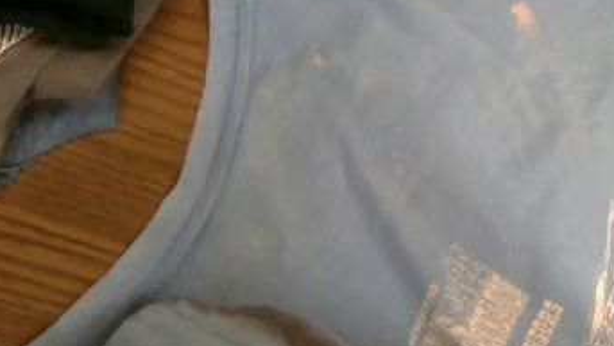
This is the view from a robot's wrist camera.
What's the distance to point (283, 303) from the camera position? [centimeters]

approx. 26.7 centimeters

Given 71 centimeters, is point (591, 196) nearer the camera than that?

yep

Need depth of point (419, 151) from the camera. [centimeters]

approx. 28.6 centimeters

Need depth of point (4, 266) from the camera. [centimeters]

approx. 25.4 centimeters

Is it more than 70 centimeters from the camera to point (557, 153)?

nope

